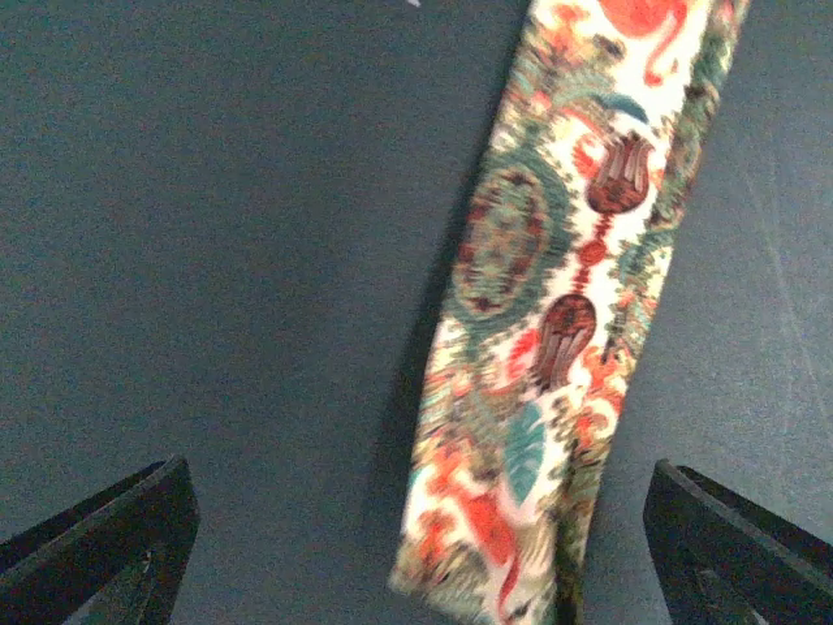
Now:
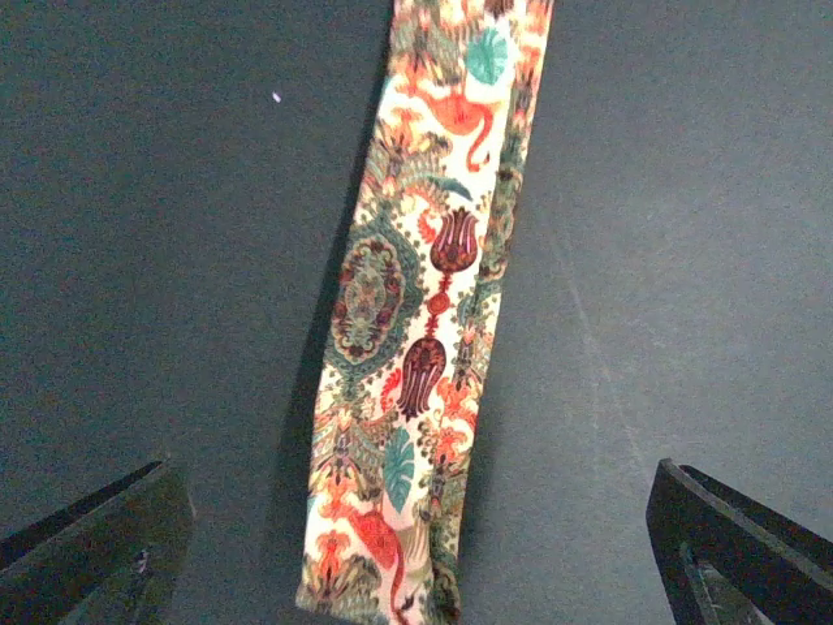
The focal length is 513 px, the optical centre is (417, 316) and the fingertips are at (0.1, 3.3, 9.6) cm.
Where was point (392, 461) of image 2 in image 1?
[516, 441]
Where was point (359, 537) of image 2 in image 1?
[468, 522]
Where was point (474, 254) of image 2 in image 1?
[644, 192]
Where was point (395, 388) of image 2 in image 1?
[526, 353]
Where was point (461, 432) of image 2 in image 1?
[602, 416]
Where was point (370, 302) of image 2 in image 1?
[503, 247]
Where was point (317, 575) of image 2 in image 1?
[416, 557]
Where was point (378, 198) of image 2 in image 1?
[522, 119]
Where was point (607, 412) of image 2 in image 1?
[803, 413]
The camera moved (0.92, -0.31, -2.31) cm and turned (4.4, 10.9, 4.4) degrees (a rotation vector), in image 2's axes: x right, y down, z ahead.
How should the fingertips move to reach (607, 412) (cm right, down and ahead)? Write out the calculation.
In image 1: (803, 413)
Lens distortion: small
Corrected for the turn = (803, 413) rotated by (-4.4, -10.9, -4.4) degrees = (679, 417)
Parallax in x = 679 - 607 = 72 px
Pixels from centre = 679 - 417 = 262 px
Depth = (focal length * move right - pixels from centre * move ahead) / parallax = (513 * 0.92 - 262 * (-2.31)) / 72 = (471.96 - (-605.22)) / 72 = 1077.18 / 72 = 15.0 cm
Right of the camera = (x - centre x) * depth / focal length = (607 - 417) * 15.0 / 513 = 5.6 cm
Down from the camera = (y - centre y) * depth / focal length = (412 - 316) * 15.0 / 513 = 2.8 cm
Offset = (right, down, depth) - fingertips = (5.6, 2.8, 15.0) - (0.1, 3.3, 9.6) = (5.5, -0.5, 5.4) cm
Between the fingers? no
